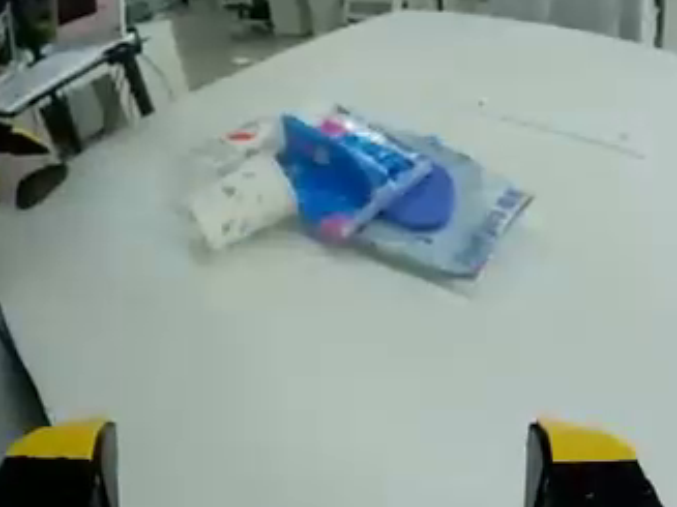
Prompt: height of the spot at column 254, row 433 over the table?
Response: 0.0 inches

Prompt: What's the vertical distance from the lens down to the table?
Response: 9.2 inches

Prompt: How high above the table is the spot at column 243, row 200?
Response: 1.9 inches

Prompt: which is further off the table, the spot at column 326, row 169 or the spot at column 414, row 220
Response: the spot at column 326, row 169

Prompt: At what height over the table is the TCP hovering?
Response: 4.4 inches

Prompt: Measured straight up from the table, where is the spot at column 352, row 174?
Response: 1.8 inches

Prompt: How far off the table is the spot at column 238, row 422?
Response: 0.0 inches

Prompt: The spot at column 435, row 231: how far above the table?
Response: 0.6 inches

